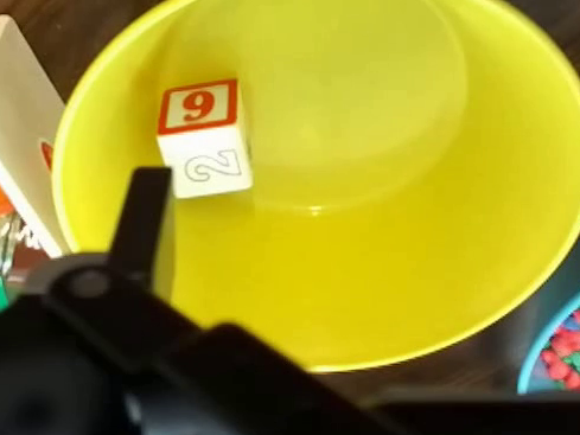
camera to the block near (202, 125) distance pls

It's roughly 30.7 cm from the lens.

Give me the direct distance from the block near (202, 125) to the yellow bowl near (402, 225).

It's about 10.2 cm.

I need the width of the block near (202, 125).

Looks like 3.1 cm.

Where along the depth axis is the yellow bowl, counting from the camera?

Estimated at 35.5 cm.

